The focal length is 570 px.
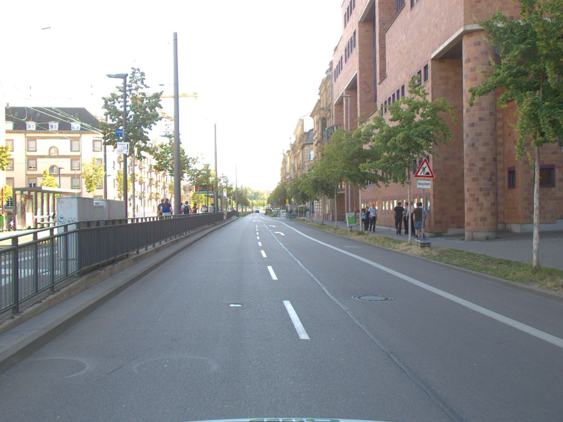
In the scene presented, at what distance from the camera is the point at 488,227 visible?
24.0m

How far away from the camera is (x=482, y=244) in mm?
21968

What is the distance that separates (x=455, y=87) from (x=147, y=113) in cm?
1687

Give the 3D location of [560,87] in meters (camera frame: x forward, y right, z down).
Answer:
(12.96, 6.27, -2.65)

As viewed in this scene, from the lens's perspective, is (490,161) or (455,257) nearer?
(455,257)

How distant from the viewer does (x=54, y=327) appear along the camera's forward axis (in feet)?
22.4

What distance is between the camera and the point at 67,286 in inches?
359

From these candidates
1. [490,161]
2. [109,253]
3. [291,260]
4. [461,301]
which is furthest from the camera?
[490,161]

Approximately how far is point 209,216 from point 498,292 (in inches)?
1329

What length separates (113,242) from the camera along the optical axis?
1255 centimetres

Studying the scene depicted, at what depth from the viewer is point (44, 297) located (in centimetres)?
813

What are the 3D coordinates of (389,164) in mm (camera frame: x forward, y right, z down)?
(23472, 4444, -1818)

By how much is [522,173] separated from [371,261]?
13.0m

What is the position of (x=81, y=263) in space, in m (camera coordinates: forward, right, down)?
(9.97, -3.55, 0.90)

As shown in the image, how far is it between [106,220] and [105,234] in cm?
45

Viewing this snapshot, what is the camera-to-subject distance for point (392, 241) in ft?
86.0

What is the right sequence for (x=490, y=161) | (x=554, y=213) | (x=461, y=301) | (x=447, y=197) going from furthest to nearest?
1. (x=447, y=197)
2. (x=554, y=213)
3. (x=490, y=161)
4. (x=461, y=301)

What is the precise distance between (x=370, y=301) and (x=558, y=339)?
3432 millimetres

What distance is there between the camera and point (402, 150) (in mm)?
23361

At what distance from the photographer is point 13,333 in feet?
21.5

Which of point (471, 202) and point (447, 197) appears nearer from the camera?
point (471, 202)

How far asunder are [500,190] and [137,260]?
20.3 m

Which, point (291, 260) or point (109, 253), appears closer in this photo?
point (109, 253)
